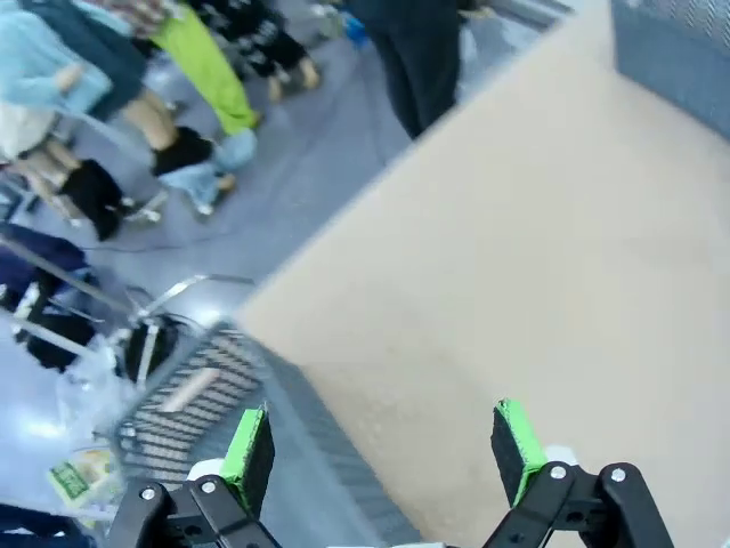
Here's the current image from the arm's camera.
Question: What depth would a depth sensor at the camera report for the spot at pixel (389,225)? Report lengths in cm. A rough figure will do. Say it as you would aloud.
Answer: Fifty centimetres.

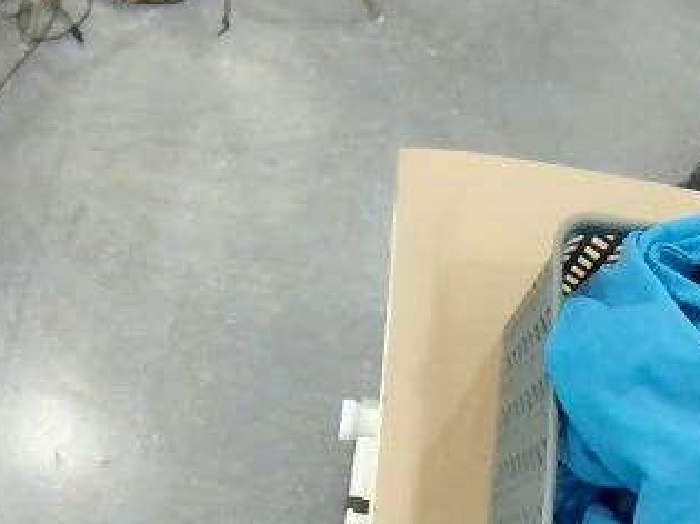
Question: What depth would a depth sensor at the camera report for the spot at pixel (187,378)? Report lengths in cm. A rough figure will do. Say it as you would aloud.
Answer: One hundred thirty-six centimetres.

